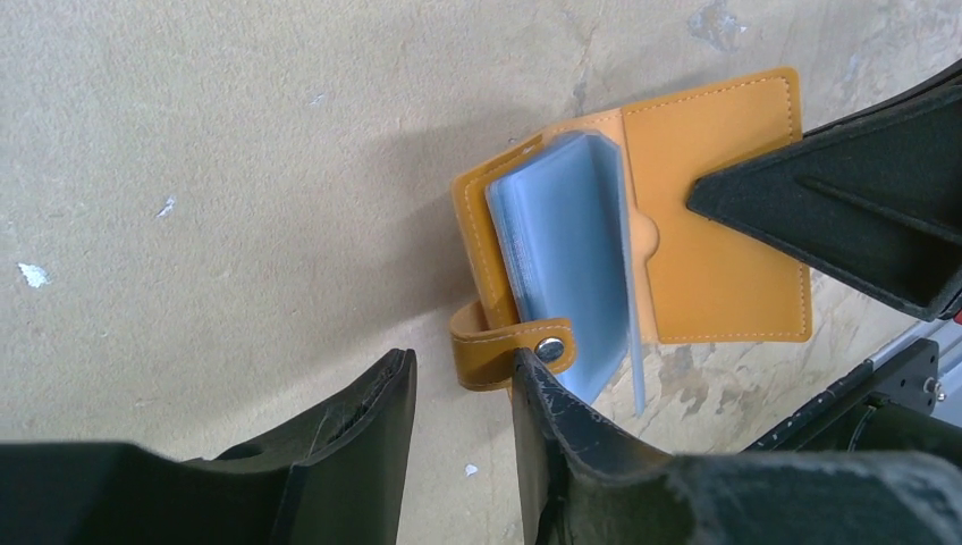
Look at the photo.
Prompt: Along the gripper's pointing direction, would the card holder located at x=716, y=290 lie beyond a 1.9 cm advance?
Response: Yes.

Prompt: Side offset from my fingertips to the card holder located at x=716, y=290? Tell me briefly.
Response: 9.9 cm right.

